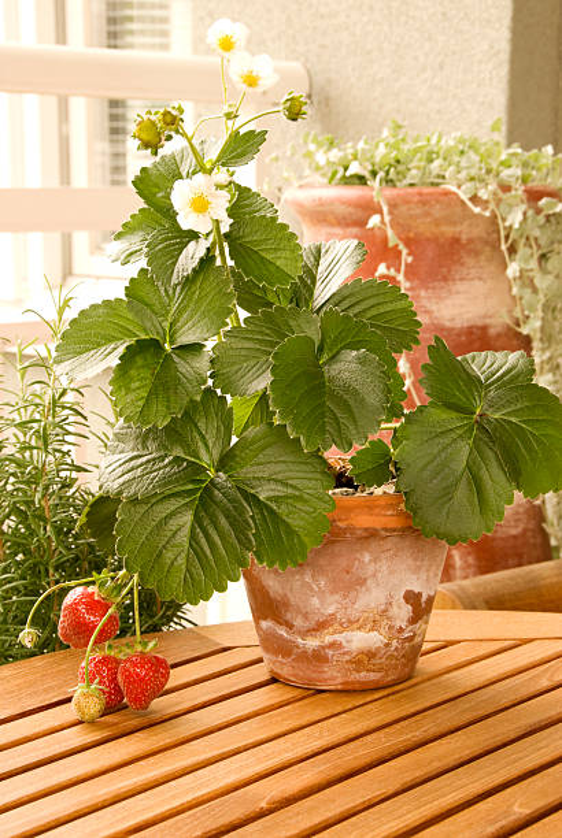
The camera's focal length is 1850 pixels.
depth at the green strawberry leaf near (211,499) (mm):
1172
depth reading for the wooden table slat near (280,748) (mm):
1146
the spot at (159,321) depth from viewpoint (mm):
1184
viewer distance to the pot rim near (398,189) (mm):
1968
Euclidean the large terracotta planter near (442,307)–the wooden table slat near (280,748) (mm):
972
